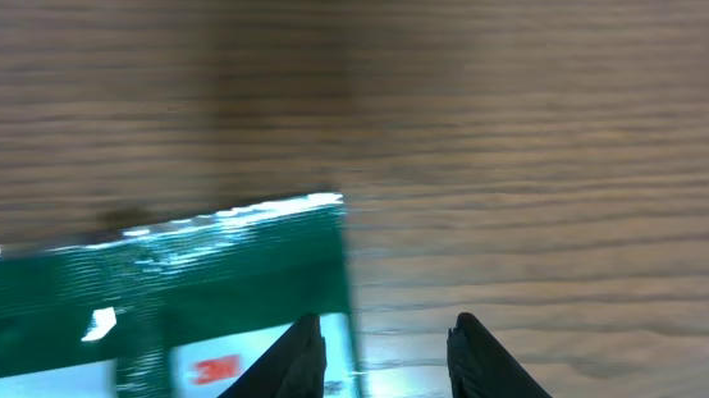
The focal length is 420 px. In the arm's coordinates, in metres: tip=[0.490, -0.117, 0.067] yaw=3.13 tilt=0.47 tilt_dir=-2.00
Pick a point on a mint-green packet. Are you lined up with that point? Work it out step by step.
Mint-green packet: pixel (110, 318)
Going straight down, the gripper lands at: (348, 272)
Gap right in the picture ≈ -0.082 m
Gap up in the picture ≈ -0.014 m
Picture right, in the arm's axes = (cos(yaw), sin(yaw)) = (cos(3.13), sin(3.13)) = (-1.000, 0.012)
Picture up, in the arm's axes = (-sin(yaw), cos(yaw)) = (-0.012, -1.000)
Move = gap right × picture right + gap up × picture up = -0.082 × (-1.000, 0.012) + (-0.014) × (-0.012, -1.000) = (0.082, 0.013) m
Goal = tip + move = (0.490, -0.117) + (0.082, 0.013) = (0.572, -0.104) m
Distance to move = √(0.082² + 0.013²) = 0.083 m
Lined up (within 0.02 m)? 0.083 ≥ 0.02, so no
